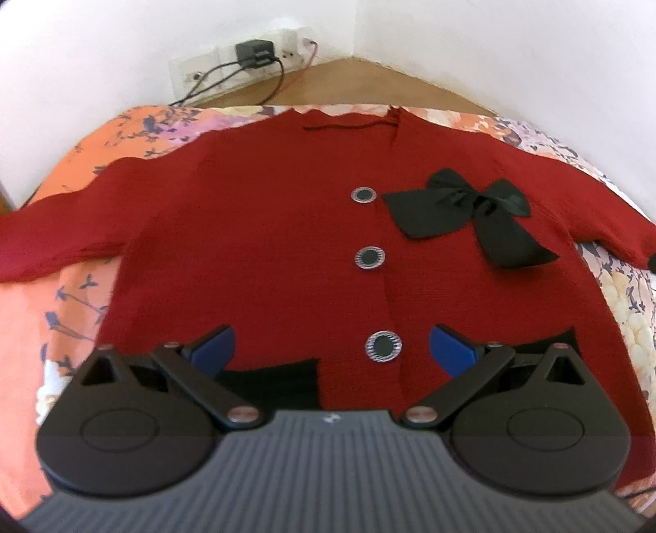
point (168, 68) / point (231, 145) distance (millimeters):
225
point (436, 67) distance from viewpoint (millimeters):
506
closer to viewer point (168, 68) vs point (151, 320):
point (151, 320)
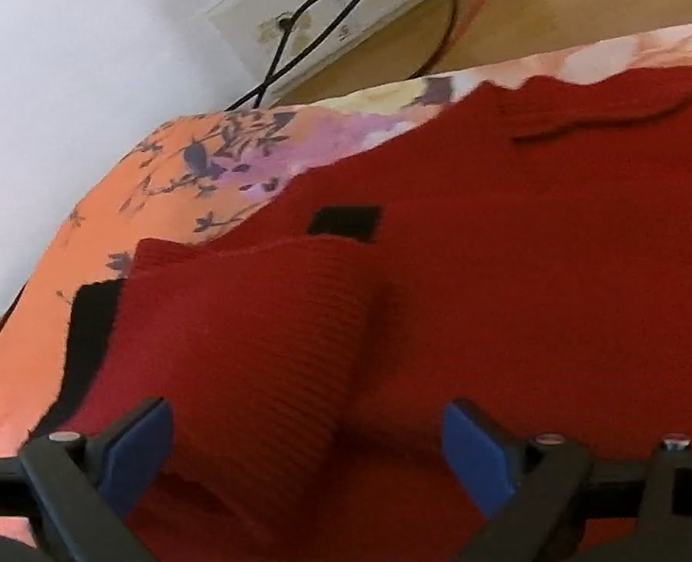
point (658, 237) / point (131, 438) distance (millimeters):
201
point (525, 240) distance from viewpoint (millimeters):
239
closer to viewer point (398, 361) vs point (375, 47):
point (398, 361)
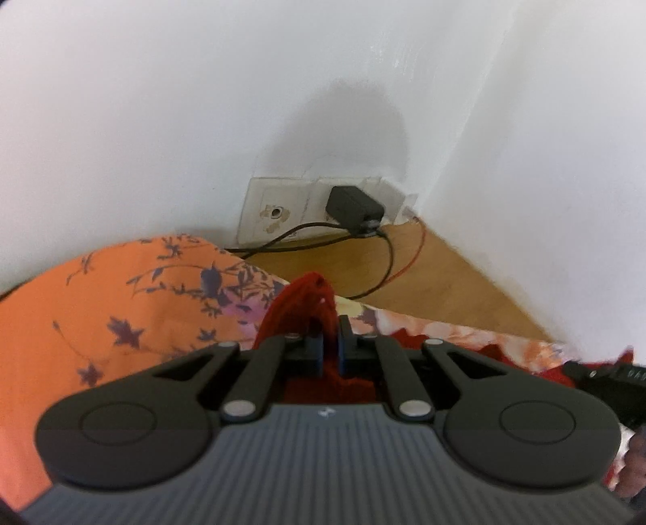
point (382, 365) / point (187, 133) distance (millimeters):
266
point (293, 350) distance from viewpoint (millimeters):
101
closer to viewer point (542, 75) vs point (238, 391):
point (238, 391)
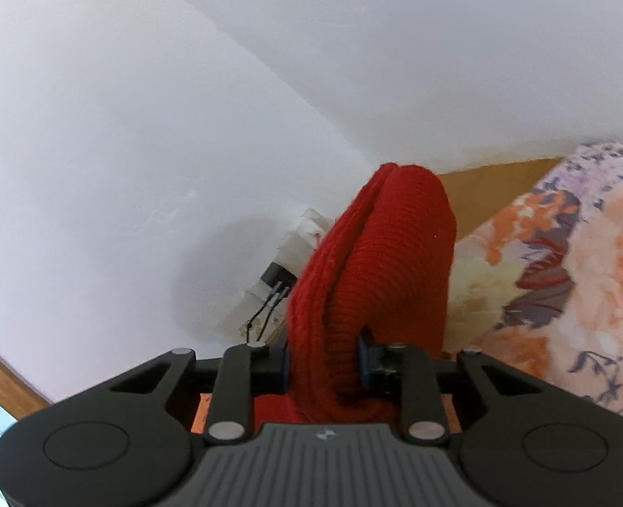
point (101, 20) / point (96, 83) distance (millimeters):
148
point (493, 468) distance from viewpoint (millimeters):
43
